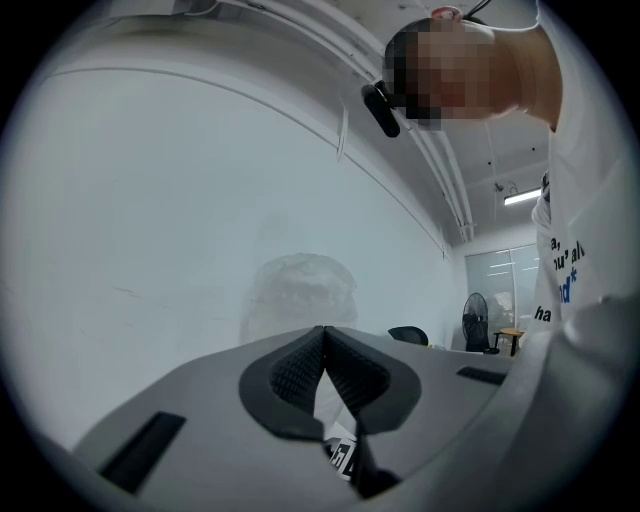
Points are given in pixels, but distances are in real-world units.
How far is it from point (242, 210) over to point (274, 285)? Straight line: 308 mm.
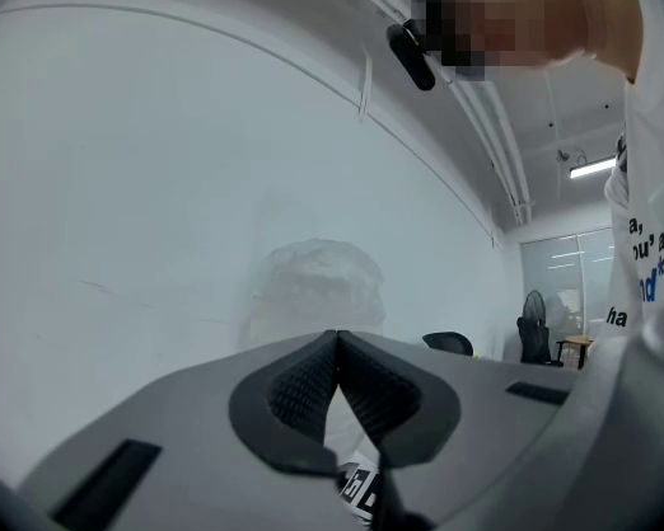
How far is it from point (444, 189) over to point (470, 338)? Straight line: 1136 mm.
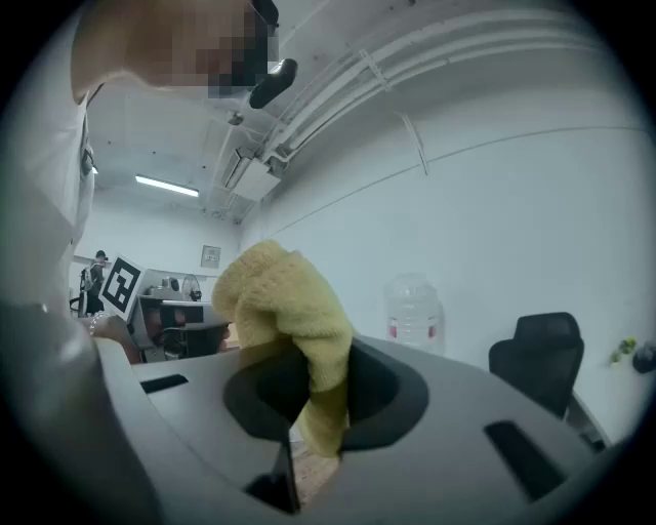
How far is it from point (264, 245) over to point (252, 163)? Straight line: 2168 mm.
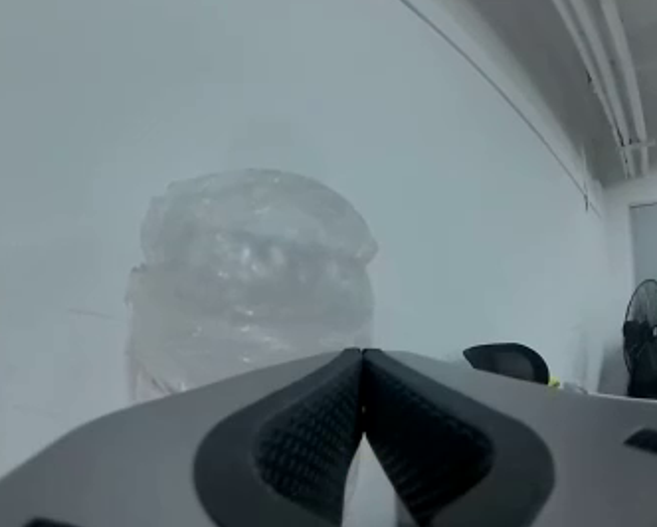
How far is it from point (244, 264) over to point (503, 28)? Straight line: 1719 mm.
